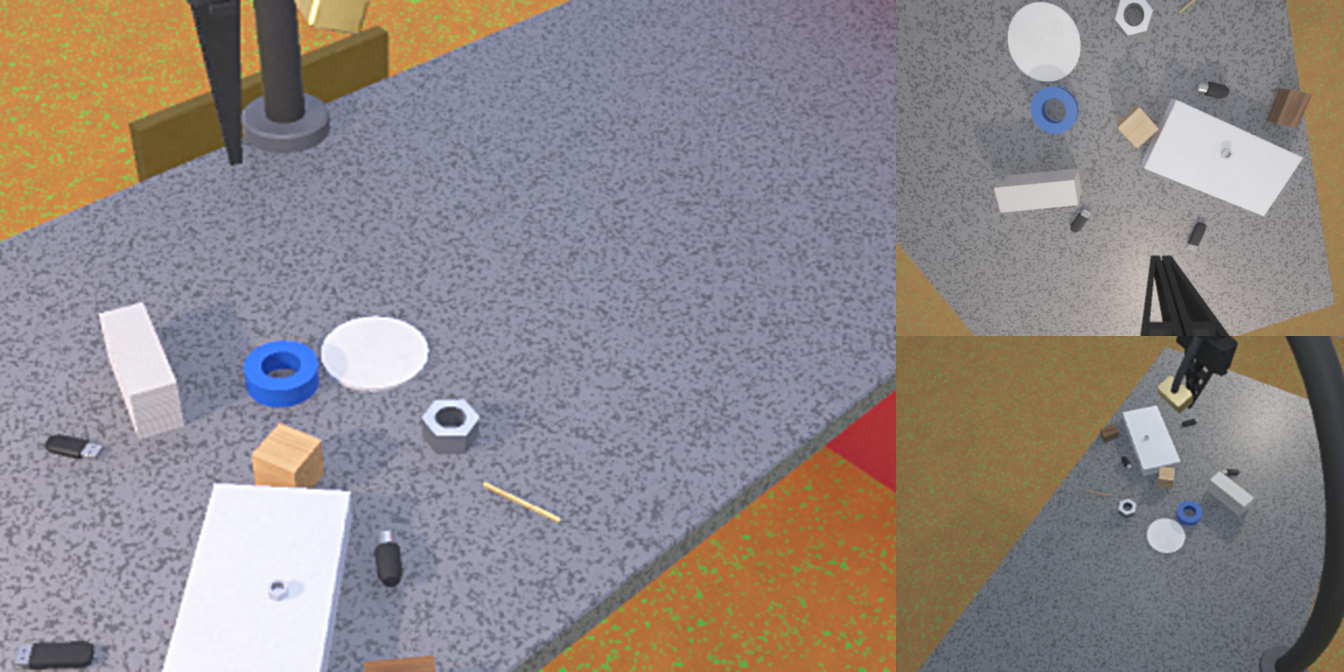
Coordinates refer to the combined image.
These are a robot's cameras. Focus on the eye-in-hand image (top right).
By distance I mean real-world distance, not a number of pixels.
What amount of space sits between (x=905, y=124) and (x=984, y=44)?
6.15 inches

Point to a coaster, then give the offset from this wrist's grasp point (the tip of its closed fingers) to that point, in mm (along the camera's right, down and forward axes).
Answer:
[1043, 41], offset (-109, -191, 216)

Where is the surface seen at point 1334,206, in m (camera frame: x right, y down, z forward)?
(1.252, 0.226, 1.474)

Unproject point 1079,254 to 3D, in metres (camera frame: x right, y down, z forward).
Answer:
(-0.067, 0.142, 0.415)

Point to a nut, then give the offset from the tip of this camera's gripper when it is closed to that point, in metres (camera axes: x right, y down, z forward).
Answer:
(1229, 153), offset (0.131, -0.055, 0.243)

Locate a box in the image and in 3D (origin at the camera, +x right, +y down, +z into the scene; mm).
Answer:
(1203, 165), at (114, -3, 344)

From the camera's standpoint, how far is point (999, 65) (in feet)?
1.050

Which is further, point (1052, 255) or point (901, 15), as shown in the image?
point (1052, 255)

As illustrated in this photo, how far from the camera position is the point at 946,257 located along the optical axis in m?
0.407

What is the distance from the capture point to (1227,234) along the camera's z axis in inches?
16.32

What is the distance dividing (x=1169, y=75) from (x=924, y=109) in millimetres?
327

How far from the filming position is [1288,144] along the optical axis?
1.214ft

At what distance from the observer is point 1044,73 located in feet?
1.056

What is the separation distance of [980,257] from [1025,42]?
33.5 centimetres

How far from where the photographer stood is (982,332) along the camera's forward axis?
1.512ft

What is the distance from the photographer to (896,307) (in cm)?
157.5

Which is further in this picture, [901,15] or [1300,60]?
[1300,60]

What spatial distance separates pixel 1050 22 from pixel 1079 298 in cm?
43.1

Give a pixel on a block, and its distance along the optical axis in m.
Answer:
(1137, 126), 0.315 m

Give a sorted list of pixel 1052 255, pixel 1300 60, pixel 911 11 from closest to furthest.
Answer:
pixel 911 11 → pixel 1052 255 → pixel 1300 60

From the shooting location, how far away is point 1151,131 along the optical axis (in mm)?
318

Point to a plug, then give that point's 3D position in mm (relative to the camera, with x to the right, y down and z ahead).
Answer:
(1212,90), at (119, -100, 323)
